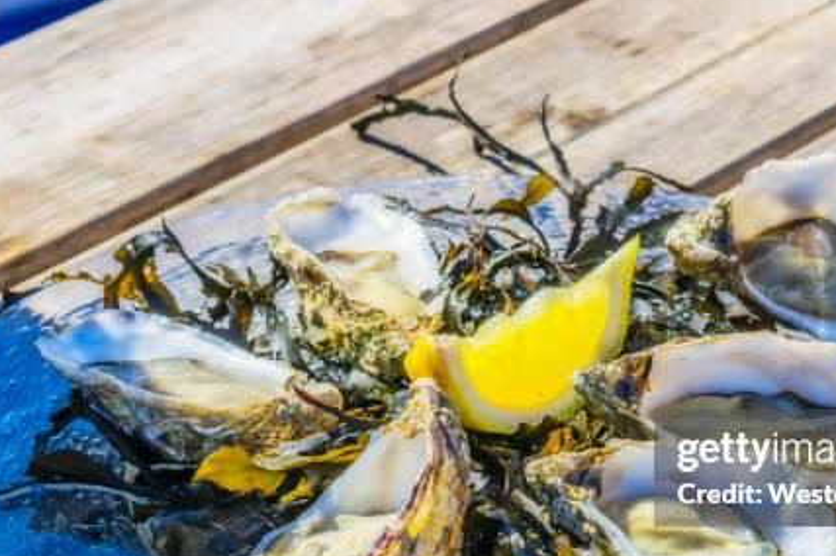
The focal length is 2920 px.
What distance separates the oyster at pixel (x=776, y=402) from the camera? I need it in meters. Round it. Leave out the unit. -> 0.79
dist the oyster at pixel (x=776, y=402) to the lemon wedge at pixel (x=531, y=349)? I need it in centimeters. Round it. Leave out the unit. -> 7
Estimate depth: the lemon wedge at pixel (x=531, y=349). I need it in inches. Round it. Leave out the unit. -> 31
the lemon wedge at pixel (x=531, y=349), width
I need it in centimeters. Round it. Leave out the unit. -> 3
